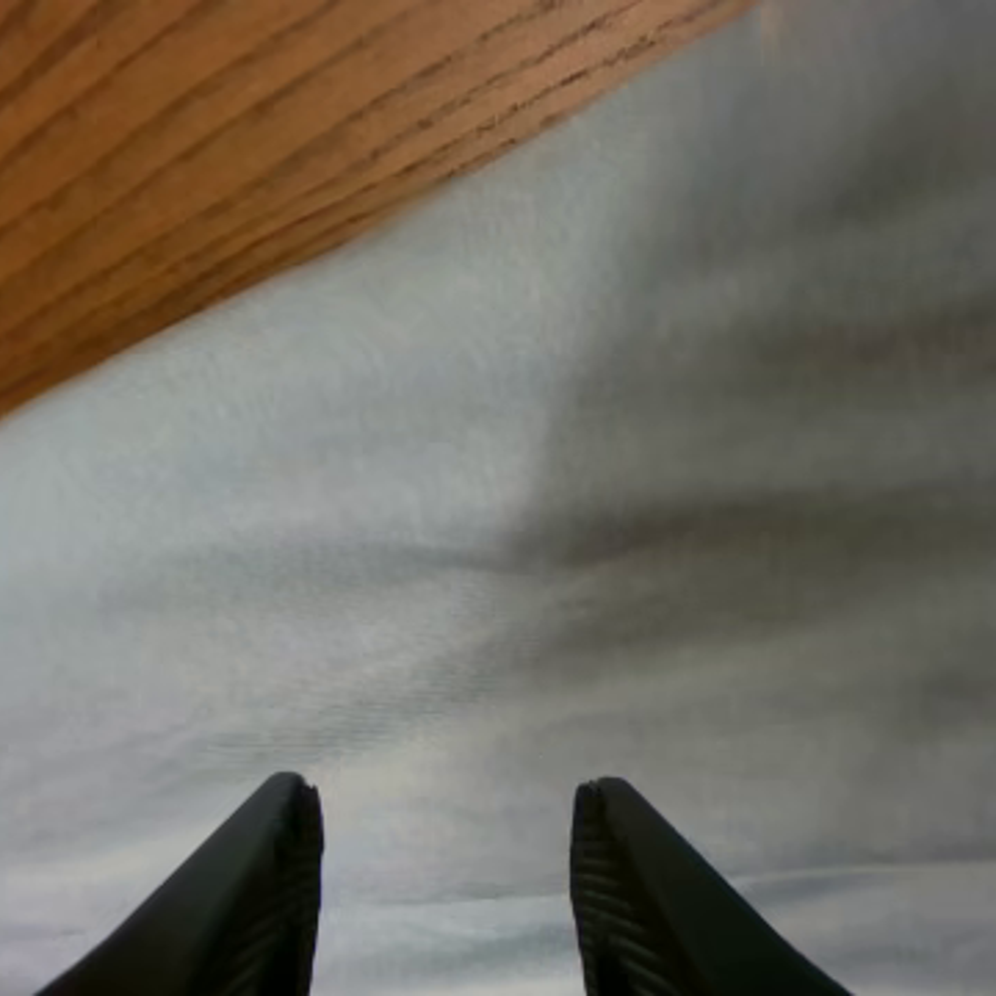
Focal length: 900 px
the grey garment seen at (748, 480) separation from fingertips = 83 mm
